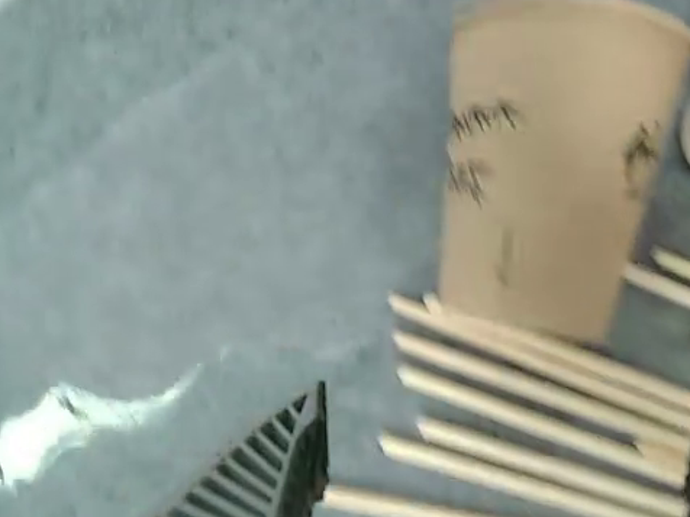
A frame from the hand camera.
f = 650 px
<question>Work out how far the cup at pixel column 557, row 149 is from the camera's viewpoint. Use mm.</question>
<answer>about 174 mm</answer>
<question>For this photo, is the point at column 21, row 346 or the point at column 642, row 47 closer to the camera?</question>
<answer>the point at column 642, row 47</answer>
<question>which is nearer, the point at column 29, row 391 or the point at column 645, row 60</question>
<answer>the point at column 645, row 60</answer>
